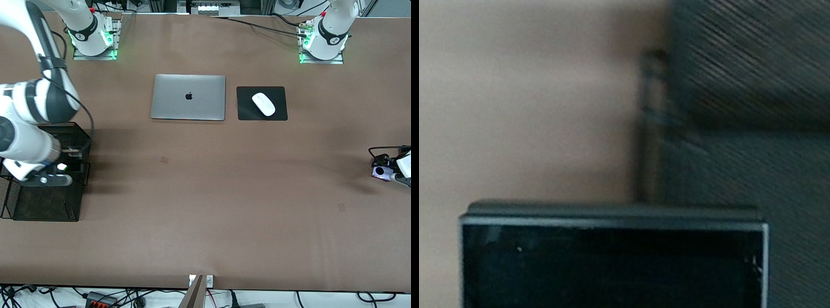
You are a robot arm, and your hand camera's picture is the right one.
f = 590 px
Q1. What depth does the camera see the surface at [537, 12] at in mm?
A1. 309 mm

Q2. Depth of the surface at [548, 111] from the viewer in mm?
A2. 326 mm

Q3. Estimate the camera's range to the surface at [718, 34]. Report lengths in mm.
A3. 310 mm

